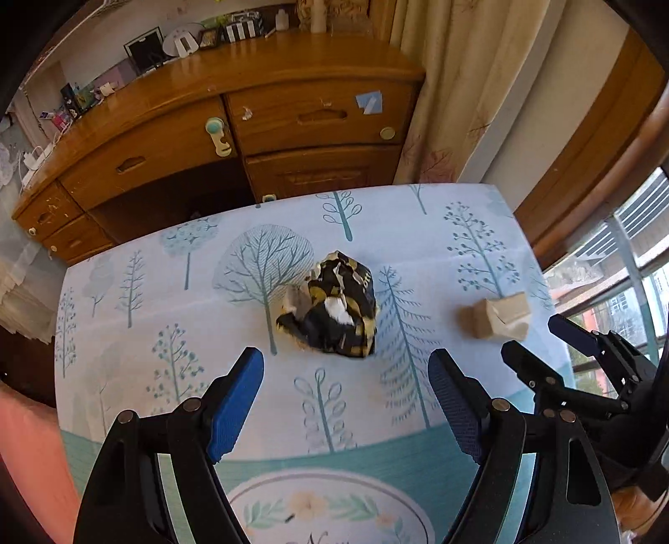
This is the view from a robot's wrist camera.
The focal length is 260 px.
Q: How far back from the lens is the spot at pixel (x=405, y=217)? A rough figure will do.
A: Around 25 centimetres
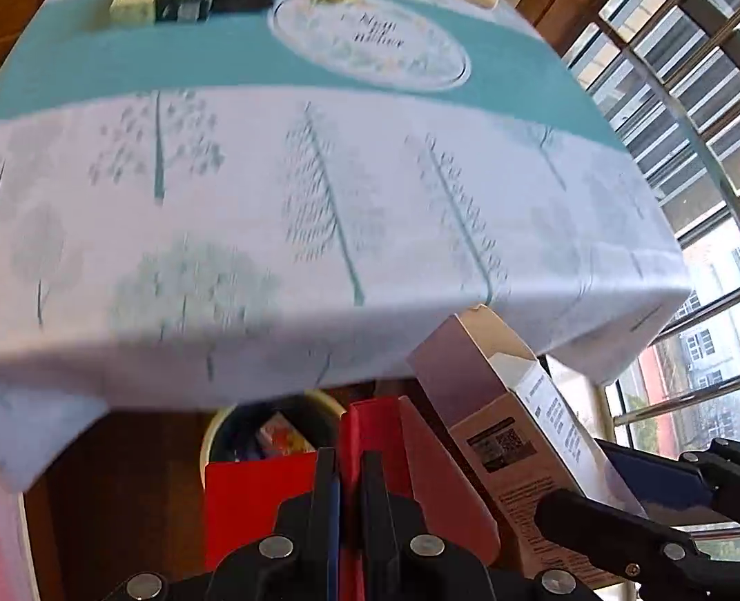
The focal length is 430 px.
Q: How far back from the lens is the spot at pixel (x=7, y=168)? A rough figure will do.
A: Around 19 centimetres
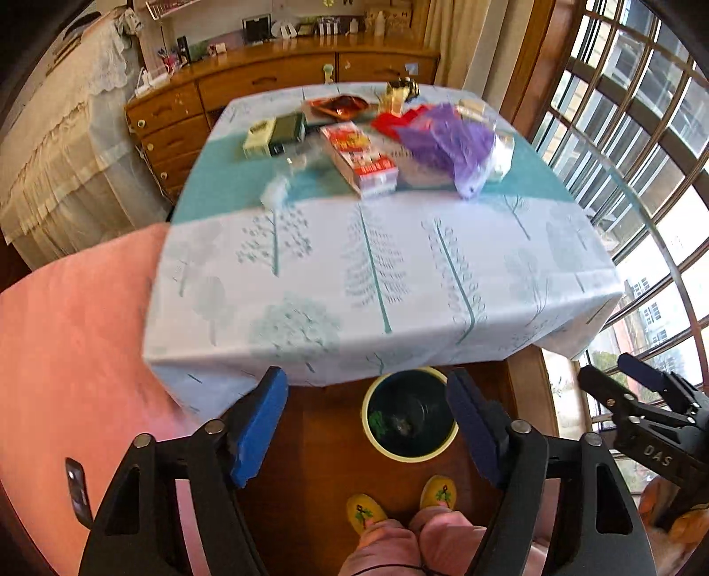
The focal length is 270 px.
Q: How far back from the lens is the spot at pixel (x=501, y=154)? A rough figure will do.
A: Around 28 centimetres
